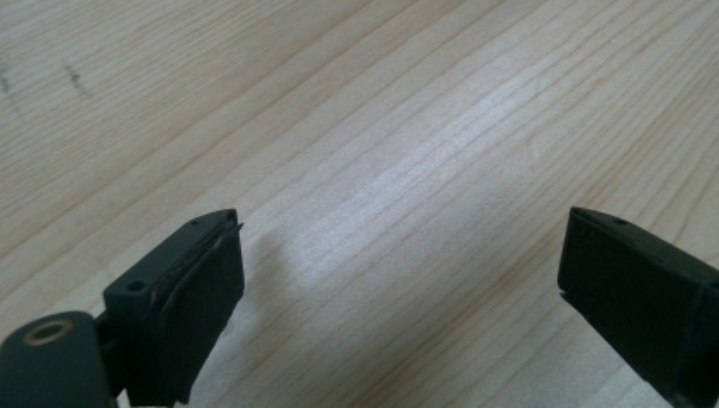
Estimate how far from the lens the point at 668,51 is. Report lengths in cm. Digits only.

13.0

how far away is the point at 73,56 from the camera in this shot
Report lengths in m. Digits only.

0.132

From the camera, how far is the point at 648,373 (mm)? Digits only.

68

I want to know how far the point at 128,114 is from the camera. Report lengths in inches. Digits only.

5.0

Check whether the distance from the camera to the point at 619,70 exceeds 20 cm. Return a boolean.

false

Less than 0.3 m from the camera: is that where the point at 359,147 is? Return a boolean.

true

